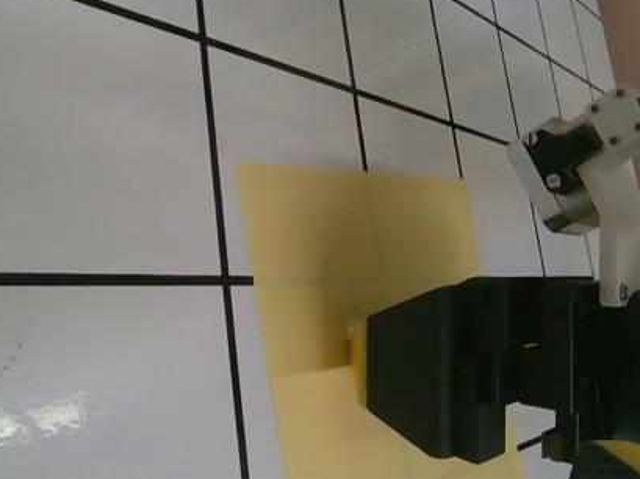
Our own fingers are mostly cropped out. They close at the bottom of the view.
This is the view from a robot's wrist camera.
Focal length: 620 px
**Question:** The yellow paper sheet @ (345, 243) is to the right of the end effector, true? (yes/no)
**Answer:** Yes

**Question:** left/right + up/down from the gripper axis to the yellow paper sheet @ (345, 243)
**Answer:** Right: 3.6 cm, down: 5.7 cm

